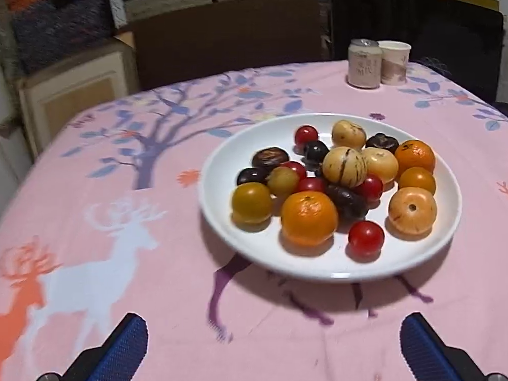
Operator: Measure the width of the orange @ (309, 218) from the image. (in centimeters)
Robot: around 5cm
